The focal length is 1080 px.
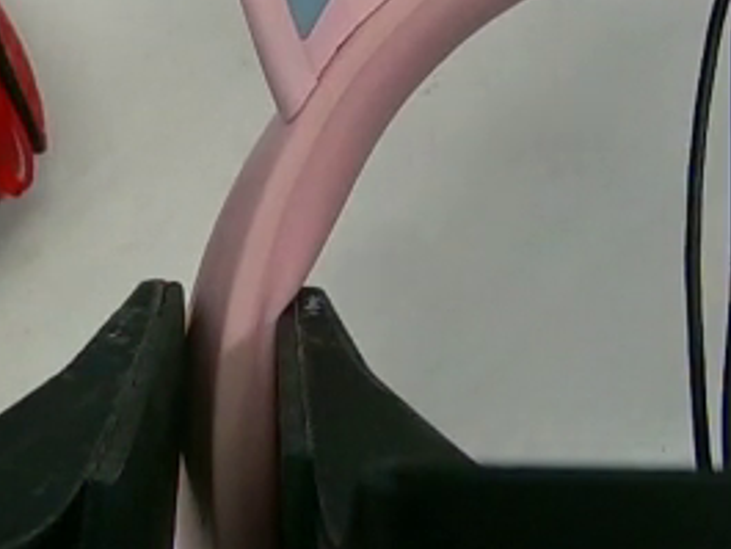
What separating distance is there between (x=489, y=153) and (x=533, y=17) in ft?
0.242

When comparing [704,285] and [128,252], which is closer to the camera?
[128,252]

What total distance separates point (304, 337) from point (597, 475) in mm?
84

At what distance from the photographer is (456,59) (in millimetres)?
474

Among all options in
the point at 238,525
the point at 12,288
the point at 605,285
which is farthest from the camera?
the point at 605,285

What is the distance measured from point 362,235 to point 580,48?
141 mm

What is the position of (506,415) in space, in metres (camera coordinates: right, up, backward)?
(0.054, -0.054, -0.430)

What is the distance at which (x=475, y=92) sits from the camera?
47.1 cm

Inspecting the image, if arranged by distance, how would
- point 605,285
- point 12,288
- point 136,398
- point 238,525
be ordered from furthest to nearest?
point 605,285, point 12,288, point 238,525, point 136,398

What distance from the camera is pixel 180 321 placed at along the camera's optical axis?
0.134 metres

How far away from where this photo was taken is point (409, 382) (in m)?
0.424

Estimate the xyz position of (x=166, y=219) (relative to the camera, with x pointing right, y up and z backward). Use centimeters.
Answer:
(-7.9, 2.2, -42.2)

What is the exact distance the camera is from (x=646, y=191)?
0.475 metres

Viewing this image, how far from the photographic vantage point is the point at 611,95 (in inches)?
19.14

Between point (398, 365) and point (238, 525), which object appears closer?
point (238, 525)

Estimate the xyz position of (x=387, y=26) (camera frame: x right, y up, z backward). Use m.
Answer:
(0.003, 0.032, -0.138)

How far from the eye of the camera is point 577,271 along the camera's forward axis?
45.5cm

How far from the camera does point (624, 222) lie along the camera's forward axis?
468 mm

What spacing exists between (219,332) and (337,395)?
0.098ft

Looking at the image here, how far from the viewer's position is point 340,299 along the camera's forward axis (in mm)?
428

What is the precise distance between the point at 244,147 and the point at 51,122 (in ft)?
0.259

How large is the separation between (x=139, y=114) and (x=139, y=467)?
35.6 centimetres

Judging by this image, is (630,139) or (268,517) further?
(630,139)
